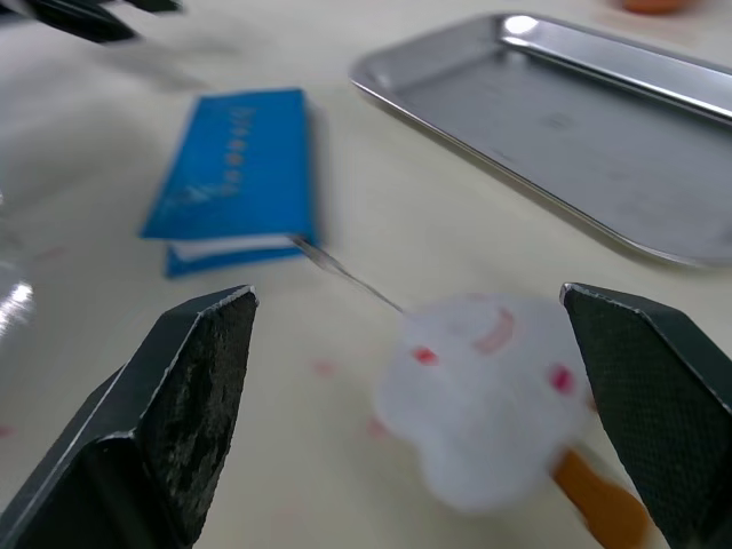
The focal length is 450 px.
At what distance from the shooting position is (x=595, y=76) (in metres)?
0.373

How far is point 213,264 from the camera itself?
0.800 feet

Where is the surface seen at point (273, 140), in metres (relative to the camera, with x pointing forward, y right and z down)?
(0.298, -0.061, -0.088)

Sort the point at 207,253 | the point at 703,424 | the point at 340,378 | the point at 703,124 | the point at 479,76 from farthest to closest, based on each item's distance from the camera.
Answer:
the point at 479,76
the point at 703,124
the point at 207,253
the point at 340,378
the point at 703,424

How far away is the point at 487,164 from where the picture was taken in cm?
28.2

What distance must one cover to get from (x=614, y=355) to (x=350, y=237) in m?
0.181

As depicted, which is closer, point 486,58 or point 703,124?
point 703,124

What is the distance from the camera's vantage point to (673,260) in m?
0.205

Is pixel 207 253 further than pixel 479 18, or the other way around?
pixel 479 18

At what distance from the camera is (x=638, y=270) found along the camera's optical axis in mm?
218

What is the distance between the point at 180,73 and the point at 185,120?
96mm

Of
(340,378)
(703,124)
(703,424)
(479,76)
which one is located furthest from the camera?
(479,76)

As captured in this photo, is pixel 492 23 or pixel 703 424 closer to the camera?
pixel 703 424

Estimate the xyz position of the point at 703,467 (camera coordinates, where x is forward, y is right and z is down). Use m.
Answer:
(0.060, 0.046, 0.027)

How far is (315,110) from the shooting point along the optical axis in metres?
0.358

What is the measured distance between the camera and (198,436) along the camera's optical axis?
0.069m

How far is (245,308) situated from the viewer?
9.8 cm

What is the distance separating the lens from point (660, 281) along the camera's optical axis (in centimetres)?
21.2

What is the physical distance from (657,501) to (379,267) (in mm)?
171

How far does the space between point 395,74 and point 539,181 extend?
18.5 centimetres

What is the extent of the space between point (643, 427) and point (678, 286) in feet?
0.560

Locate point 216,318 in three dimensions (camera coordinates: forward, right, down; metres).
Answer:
(0.078, -0.026, 0.008)

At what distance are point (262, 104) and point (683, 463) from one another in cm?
33.1
